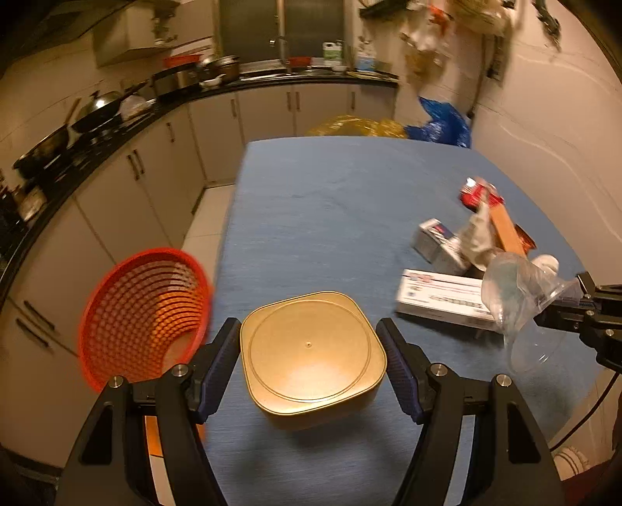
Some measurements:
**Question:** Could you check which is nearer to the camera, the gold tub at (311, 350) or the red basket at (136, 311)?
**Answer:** The gold tub.

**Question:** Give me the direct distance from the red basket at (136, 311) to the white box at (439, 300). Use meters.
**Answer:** 0.403 m.

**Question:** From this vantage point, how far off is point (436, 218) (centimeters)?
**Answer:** 32.5 cm.

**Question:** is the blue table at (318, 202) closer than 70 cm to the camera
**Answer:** Yes.

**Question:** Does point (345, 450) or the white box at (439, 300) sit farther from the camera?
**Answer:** The white box at (439, 300).

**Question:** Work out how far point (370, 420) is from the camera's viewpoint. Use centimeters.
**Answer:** 15.4 cm.

